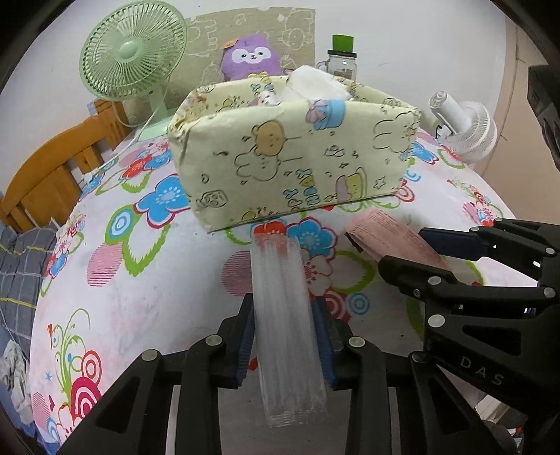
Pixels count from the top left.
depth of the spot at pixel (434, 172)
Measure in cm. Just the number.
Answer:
24
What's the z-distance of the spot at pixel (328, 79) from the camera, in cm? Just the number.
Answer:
18
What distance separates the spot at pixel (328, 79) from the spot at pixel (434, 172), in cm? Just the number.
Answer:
19
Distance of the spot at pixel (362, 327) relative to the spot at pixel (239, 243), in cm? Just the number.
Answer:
11
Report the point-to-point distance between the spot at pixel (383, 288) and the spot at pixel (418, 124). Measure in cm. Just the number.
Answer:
14
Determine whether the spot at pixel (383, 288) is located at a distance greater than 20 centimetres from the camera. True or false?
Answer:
False
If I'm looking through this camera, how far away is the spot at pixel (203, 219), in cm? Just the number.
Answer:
16
